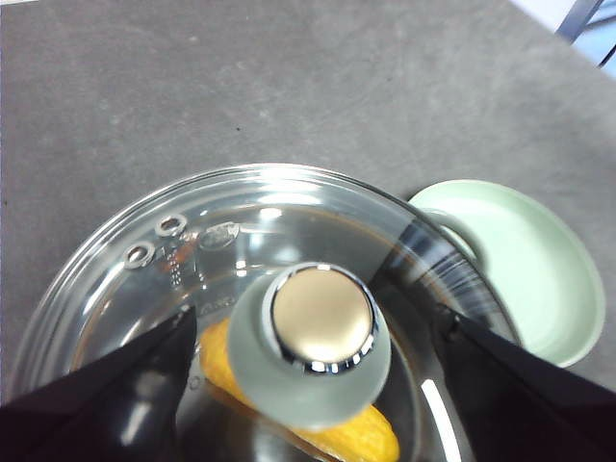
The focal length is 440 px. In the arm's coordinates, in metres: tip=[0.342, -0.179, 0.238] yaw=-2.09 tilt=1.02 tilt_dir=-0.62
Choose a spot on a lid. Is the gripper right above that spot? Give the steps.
Lid: at (197, 244)
Spot straight below the gripper: (301, 362)
Offset right in the picture ≈ -0.056 m
Offset up in the picture ≈ 0.094 m
Picture right, in the arm's axes = (cos(yaw), sin(yaw)) = (cos(-2.09), sin(-2.09)) = (-0.496, -0.868)
Picture up, in the arm's axes = (-sin(yaw), cos(yaw)) = (0.868, -0.496)
Move = offset right × picture right + offset up × picture up = -0.056 × (-0.496, -0.868) + 0.094 × (0.868, -0.496) = (0.109, 0.002) m
Goal = tip + move = (0.342, -0.179) + (0.109, 0.002) = (0.451, -0.177) m
Distance to move = √(0.109² + 0.002²) = 0.109 m
Lined up (within 0.02 m)? 0.109 ≥ 0.02, so no
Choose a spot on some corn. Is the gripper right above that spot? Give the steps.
Corn: at (364, 438)
Spot straight below the gripper: (301, 362)
Offset right in the picture ≈ 0.049 m
Offset up in the picture ≈ -0.002 m
Picture right, in the arm's axes = (cos(yaw), sin(yaw)) = (cos(-2.09), sin(-2.09)) = (-0.496, -0.868)
Picture up, in the arm's axes = (-sin(yaw), cos(yaw)) = (0.868, -0.496)
Move = offset right × picture right + offset up × picture up = 0.049 × (-0.496, -0.868) + (-0.002) × (0.868, -0.496) = (-0.026, -0.042) m
Goal = tip + move = (0.342, -0.179) + (-0.026, -0.042) = (0.316, -0.221) m
Distance to move = √((-0.026)² + (-0.042)²) = 0.049 m
Lined up (within 0.02 m)? 0.049 ≥ 0.02, so no
